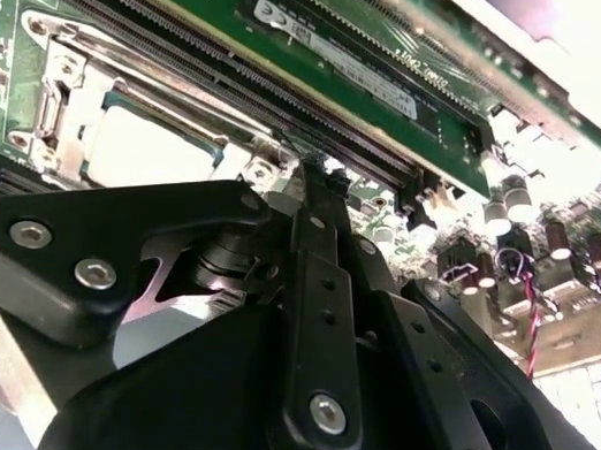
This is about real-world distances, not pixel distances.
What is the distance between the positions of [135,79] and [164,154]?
0.088ft

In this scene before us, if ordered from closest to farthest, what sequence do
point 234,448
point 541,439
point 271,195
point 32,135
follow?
point 234,448 → point 541,439 → point 271,195 → point 32,135

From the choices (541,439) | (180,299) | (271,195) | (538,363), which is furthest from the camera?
(538,363)

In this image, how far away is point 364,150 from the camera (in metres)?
0.150

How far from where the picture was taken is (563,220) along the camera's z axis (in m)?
0.164

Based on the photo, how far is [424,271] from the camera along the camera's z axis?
198 mm

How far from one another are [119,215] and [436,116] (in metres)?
0.086

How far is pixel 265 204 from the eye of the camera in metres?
0.118

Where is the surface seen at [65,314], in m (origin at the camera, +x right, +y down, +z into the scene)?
(-0.035, 0.013, 0.065)

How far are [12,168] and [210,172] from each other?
0.089 m

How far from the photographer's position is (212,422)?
0.202 ft

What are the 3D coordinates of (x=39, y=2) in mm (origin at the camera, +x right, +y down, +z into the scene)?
(-76, -64, 127)

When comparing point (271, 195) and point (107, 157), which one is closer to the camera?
point (271, 195)

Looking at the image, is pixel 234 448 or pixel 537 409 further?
pixel 537 409

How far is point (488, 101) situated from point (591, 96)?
0.277 ft

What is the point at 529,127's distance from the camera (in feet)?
0.447

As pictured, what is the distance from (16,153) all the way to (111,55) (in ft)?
0.250

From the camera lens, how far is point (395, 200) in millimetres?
156

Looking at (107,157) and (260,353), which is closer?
(260,353)

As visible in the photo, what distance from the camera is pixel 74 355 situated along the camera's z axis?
0.068 m

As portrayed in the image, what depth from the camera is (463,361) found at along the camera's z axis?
103mm

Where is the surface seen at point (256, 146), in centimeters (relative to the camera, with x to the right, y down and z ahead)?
(-1.5, -2.7, 15.5)
